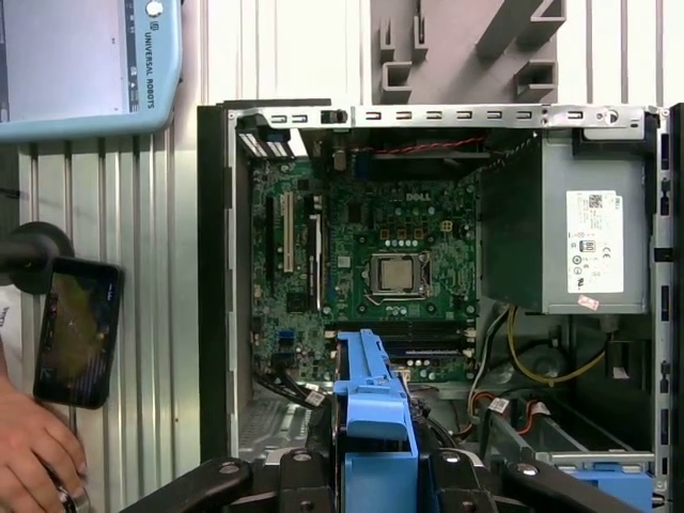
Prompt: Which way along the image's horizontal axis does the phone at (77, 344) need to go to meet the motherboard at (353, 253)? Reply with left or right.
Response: right

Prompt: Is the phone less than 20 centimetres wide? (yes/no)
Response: yes

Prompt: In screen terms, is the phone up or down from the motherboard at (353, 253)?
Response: down

